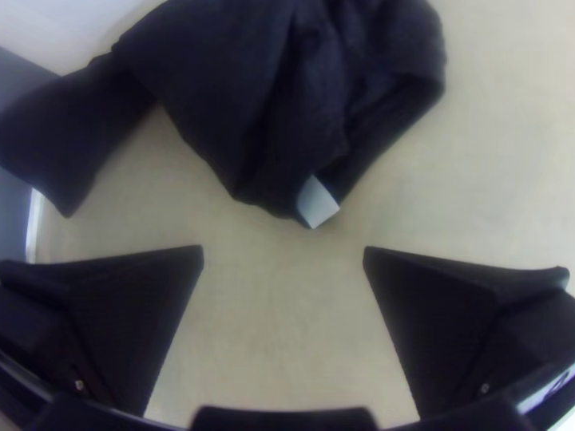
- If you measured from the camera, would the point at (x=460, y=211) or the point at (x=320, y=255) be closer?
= point at (x=460, y=211)
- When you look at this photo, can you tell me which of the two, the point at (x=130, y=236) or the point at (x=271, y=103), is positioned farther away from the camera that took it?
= point at (x=130, y=236)
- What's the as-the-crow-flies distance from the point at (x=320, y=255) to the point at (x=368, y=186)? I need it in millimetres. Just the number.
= 42
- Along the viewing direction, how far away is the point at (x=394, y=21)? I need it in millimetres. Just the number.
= 103
